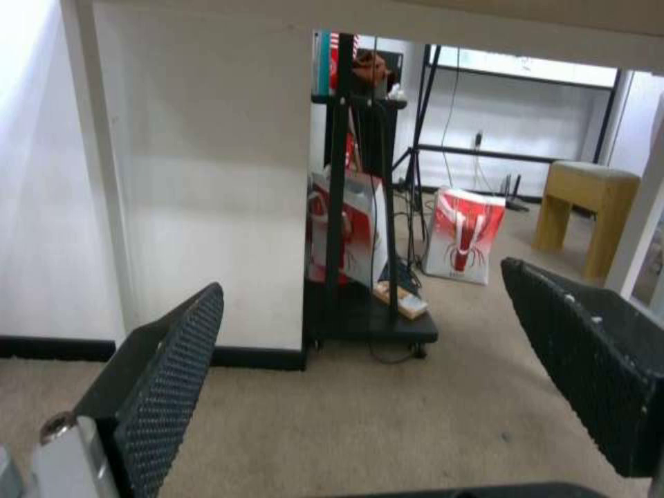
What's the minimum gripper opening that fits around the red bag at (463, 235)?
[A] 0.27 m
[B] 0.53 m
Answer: [A]
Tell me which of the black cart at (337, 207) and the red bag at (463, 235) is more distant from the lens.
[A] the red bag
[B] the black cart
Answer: [A]
